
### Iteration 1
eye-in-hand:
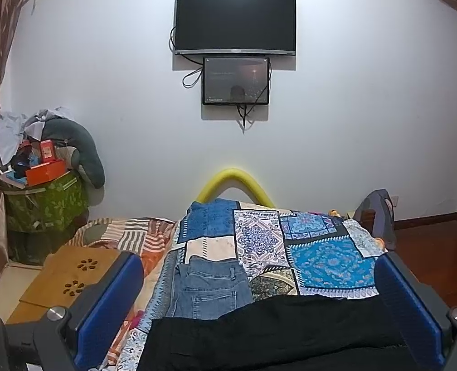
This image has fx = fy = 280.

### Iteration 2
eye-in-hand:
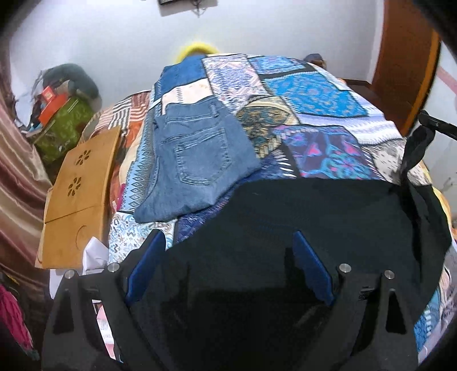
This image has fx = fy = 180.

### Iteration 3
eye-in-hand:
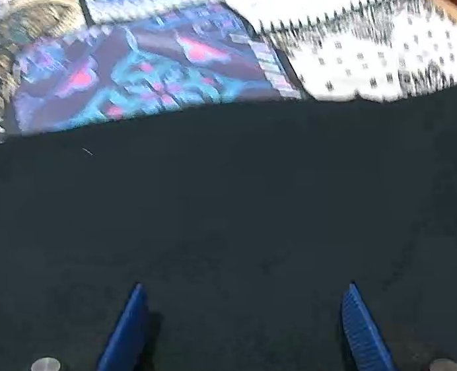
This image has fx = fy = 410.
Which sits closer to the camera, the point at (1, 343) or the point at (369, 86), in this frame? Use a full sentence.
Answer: Looking at the point at (1, 343) and the point at (369, 86), the camera sits closer to the point at (1, 343).
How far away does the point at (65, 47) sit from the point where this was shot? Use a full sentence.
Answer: The camera's distance to the point at (65, 47) comes out to 0.9 feet.
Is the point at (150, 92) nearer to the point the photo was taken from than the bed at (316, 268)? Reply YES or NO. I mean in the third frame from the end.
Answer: NO
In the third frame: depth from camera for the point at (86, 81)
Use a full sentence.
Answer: The point at (86, 81) lies at roughly 0.9 feet from the camera.
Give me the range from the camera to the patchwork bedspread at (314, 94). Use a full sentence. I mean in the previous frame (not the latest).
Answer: Looking through the camera, the patchwork bedspread at (314, 94) is about 1.4 feet away.
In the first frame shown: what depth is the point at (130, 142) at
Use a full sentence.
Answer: Along the camera's viewing axis, the point at (130, 142) is 5.7 feet out.
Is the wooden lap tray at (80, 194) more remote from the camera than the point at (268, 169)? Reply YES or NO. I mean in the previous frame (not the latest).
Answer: YES
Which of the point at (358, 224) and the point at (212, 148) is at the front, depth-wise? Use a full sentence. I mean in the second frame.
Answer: Between the point at (212, 148) and the point at (358, 224), the nearer to the camera turns out to be the point at (358, 224).
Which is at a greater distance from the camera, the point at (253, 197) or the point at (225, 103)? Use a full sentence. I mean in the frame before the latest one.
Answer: Between the point at (253, 197) and the point at (225, 103), the one lying at greater depth is the point at (225, 103).
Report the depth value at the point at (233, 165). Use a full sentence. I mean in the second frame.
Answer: The camera's distance to the point at (233, 165) comes out to 1.0 feet.
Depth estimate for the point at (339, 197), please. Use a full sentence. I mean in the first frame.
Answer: The point at (339, 197) is at a depth of 6.2 feet.
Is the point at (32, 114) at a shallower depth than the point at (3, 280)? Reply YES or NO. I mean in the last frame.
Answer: NO
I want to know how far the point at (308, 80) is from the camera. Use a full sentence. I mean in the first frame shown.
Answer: The depth at the point at (308, 80) is 5.3 feet.
